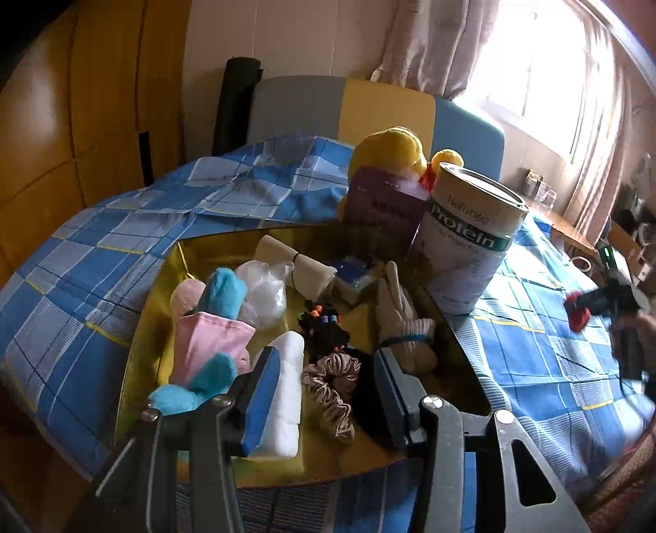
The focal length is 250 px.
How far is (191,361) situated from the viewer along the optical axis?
147mm

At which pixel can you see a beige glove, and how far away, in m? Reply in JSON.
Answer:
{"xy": [401, 323], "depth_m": 0.216}

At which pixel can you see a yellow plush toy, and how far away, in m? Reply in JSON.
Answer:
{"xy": [390, 147], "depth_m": 0.282}

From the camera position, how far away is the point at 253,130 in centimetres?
86.0

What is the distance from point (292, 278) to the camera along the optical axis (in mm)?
276

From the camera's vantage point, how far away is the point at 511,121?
912 mm

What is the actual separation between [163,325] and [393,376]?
0.242 m

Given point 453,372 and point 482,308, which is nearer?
point 453,372

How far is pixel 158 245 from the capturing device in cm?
35.4

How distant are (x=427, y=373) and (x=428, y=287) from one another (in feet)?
0.397

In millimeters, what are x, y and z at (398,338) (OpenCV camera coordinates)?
(65, 46, 215)

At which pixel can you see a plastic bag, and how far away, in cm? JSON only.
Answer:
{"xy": [262, 295], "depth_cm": 23.6}

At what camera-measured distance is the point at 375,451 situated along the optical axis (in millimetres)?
171

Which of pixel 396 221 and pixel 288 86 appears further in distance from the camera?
pixel 288 86

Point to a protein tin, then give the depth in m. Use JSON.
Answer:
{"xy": [467, 242], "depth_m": 0.243}

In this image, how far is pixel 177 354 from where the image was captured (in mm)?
157

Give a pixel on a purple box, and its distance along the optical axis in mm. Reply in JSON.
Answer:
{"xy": [386, 201], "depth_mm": 306}

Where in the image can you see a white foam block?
[286,390]

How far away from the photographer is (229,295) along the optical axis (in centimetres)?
18.4

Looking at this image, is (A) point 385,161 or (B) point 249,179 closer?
(A) point 385,161

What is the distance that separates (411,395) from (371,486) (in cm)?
13.4

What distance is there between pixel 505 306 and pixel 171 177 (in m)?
0.878

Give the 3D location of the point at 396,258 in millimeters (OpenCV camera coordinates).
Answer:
(85, -33, 293)
